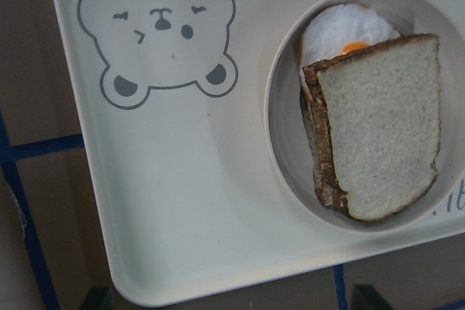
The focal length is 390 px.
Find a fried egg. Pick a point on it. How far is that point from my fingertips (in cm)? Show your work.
Where the fingertips would meet: at (228, 295), depth ≈ 16.0 cm
Fried egg: at (346, 28), depth ≈ 28.0 cm
Ahead = object depth − fingertip depth = 28.0 − 16.0 = 12.0 cm
Right of the fingertips ≈ 9.4 cm
Down from the fingertips ≈ -14.8 cm
Total distance = √(ahead² + right² + down²) = √(12.0² + 9.4² + (-14.8)²) = 21.2 cm
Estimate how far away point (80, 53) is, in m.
0.27
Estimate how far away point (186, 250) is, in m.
0.30
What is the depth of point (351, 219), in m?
0.31
